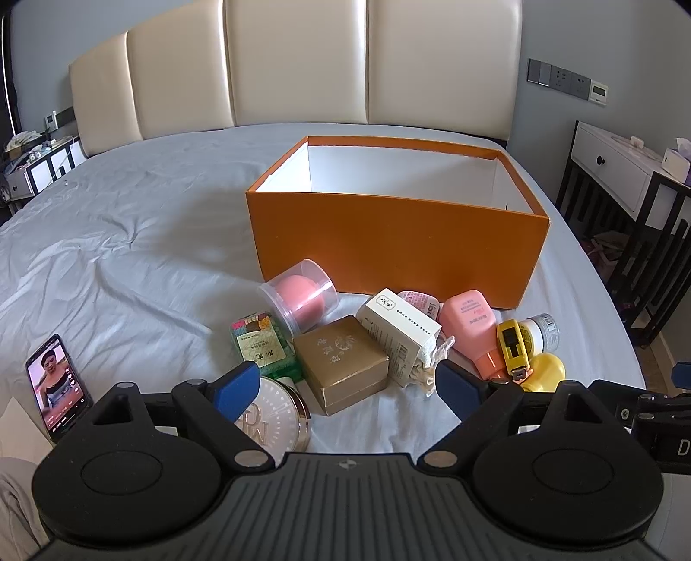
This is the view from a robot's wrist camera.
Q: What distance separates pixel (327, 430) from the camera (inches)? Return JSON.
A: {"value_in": 9.5}
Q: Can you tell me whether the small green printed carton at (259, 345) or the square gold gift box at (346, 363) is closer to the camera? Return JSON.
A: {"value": "square gold gift box"}
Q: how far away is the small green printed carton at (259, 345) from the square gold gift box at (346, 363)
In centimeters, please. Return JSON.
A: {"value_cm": 8.7}
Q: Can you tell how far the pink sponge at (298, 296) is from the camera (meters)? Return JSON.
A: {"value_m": 0.289}
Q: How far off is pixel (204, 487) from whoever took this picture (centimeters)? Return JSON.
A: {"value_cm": 4.9}
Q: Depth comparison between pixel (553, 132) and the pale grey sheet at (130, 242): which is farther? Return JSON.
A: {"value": "pixel (553, 132)"}
